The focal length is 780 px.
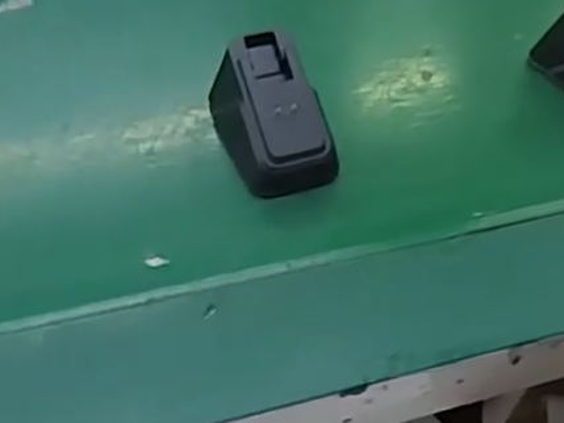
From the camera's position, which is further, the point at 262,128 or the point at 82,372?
the point at 262,128

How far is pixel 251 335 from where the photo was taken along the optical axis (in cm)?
30.2

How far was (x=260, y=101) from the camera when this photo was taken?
1.075 ft

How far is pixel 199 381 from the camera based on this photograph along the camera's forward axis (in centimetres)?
29.0

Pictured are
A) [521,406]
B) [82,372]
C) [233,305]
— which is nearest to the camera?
[82,372]

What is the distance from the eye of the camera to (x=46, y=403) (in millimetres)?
269

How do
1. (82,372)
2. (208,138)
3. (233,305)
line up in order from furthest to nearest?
(208,138) > (233,305) > (82,372)

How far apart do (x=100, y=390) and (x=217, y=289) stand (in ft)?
0.191

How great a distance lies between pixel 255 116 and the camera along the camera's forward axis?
327 mm

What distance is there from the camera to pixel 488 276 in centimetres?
31.7

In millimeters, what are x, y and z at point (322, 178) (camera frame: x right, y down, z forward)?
(18, -15, 339)

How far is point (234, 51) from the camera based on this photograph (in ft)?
1.097

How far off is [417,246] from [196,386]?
107mm

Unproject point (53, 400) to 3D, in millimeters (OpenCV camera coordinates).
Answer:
(-79, 65, 269)

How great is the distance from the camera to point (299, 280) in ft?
1.031

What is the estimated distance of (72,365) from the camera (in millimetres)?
272

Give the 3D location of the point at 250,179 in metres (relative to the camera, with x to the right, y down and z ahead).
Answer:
(-0.014, -0.014, 0.332)

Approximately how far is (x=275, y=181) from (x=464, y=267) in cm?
8.6

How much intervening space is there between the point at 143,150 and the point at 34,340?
0.106 metres

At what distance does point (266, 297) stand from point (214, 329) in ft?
0.082

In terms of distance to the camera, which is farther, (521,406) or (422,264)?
(521,406)

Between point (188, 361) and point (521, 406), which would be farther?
point (521, 406)

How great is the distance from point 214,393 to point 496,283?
0.398 feet
